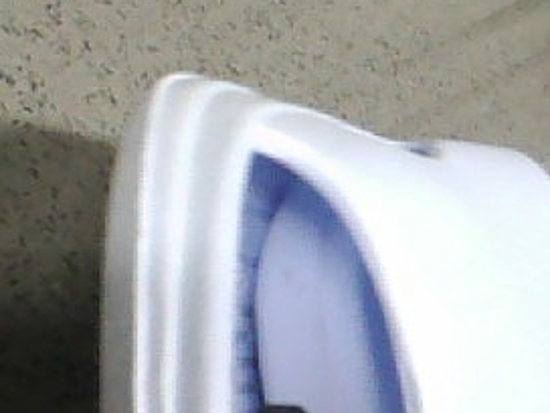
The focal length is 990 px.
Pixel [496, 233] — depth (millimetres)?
168
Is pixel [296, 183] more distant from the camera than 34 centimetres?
no
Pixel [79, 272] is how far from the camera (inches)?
7.9
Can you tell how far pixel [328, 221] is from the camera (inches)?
6.0
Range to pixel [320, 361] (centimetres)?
15.1
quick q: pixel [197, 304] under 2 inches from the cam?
no
